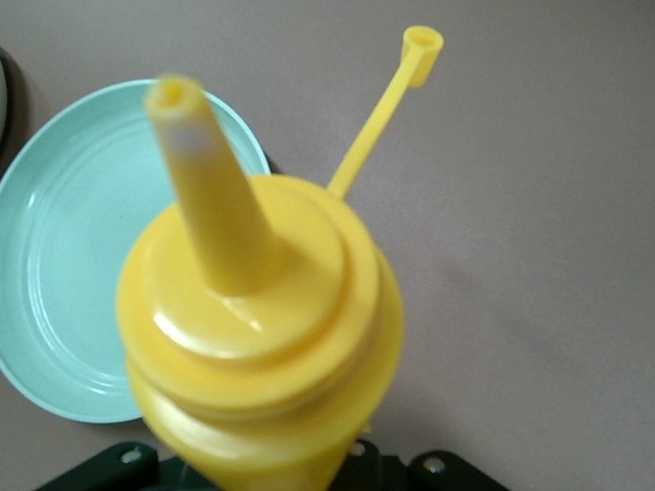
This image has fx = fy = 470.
Compute the depth of the bottle near (257, 317) in camera coordinates. A rough figure will do. 0.07 metres
Please tell me the depth of the spot at pixel (338, 19) as seen from the camera. A rough figure will do. 0.29 metres
If you measured straight from the bottle near (257, 317) to the spot at pixel (246, 114) with a ruler, what would you get? A rough figure will do. 0.25 metres
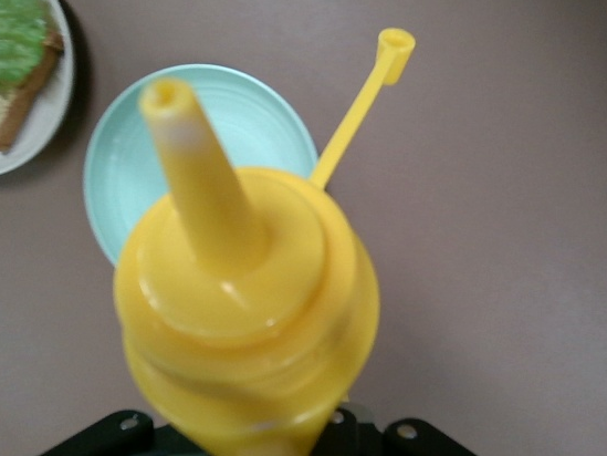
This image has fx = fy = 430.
Compute the depth of the spot at pixel (188, 273) in camera coordinates. A rough figure will do. 0.07 metres
Please tell me the depth of the spot at pixel (243, 304) as seen from the camera. A rough figure will do. 0.07 metres
If you measured straight from the spot at pixel (188, 273) to the yellow squeeze bottle near (244, 317) with a ruler, what would you get? A rough figure will do. 0.01 metres
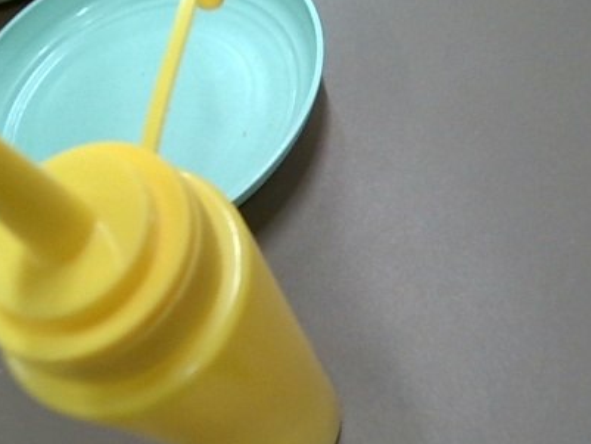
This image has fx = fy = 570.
Compute the depth of the spot at pixel (266, 52) in camera coordinates. A rough figure will do. 0.30 metres
Please tell me the depth of the yellow squeeze bottle near (162, 328) as seen from the camera. A rough figure will do. 0.08 metres
If you measured straight from the yellow squeeze bottle near (162, 328) to the spot at pixel (266, 52) with a ruler, what would you get? A rough figure will do. 0.24 metres
